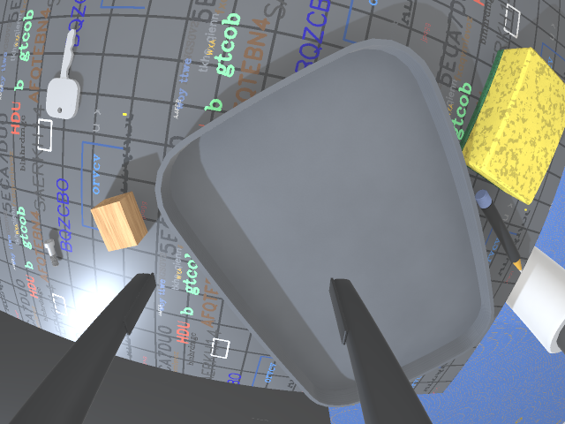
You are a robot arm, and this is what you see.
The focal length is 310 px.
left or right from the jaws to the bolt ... left
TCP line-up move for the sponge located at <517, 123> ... right by 15.5 centimeters, up by 5.6 centimeters
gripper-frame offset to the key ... left by 12.7 centimeters, up by 7.4 centimeters, forward by 9.7 centimeters
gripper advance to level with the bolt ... 9.4 centimeters
